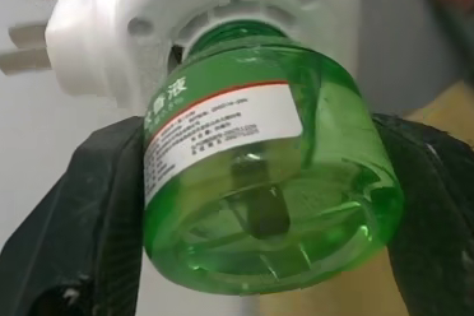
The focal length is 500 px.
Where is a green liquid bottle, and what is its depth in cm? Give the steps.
Pixel: (274, 195)
Opposite edges: (145, 158), (386, 158)
Size in the image = 386 - 145 = 241 px
Actual size ≈ 3.7 cm
Depth = focal length × actual size / size in the image = 500 × 3.7 / 241 = 7.7 cm
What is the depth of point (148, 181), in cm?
7.9
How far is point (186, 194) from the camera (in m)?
0.073
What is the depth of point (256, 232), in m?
0.078
